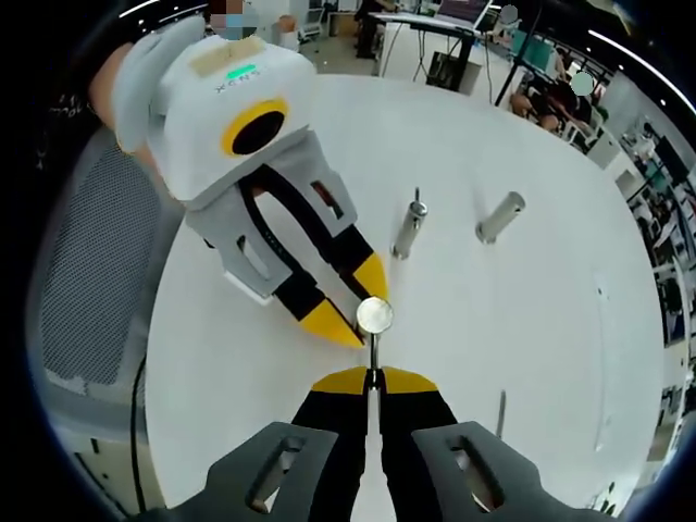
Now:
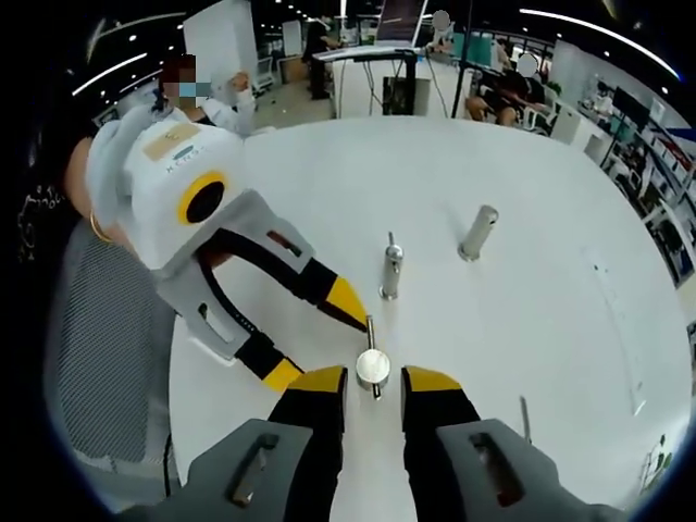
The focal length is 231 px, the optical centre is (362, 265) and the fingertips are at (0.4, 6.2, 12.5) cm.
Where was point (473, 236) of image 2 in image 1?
[495, 219]
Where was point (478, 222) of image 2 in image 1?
[503, 206]
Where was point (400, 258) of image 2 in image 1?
[423, 215]
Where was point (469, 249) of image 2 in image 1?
[487, 231]
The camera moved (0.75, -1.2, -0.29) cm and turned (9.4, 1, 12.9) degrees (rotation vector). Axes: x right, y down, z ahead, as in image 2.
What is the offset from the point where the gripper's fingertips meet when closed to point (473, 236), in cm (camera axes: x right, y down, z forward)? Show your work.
Same point in image 1: (495, 219)
Lens distortion: too large to triangulate
Depth ≈ 21.1 cm
Right of the camera ≈ 11.1 cm
Down from the camera ≈ -2.9 cm
From the fingertips = (right, down, depth) - fingertips = (11.1, -2.9, 21.1) - (0.4, 6.2, 12.5) = (10.7, -9.1, 8.6) cm
Between the fingers? no
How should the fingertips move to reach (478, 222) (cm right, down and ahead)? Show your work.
Same point in image 1: (503, 206)
Lens distortion: too large to triangulate
Depth ≈ 19.7 cm
Right of the camera ≈ 11.0 cm
Down from the camera ≈ -4.1 cm
From the fingertips = (right, down, depth) - fingertips = (11.0, -4.1, 19.7) - (0.4, 6.2, 12.5) = (10.6, -10.3, 7.2) cm
Between the fingers? no
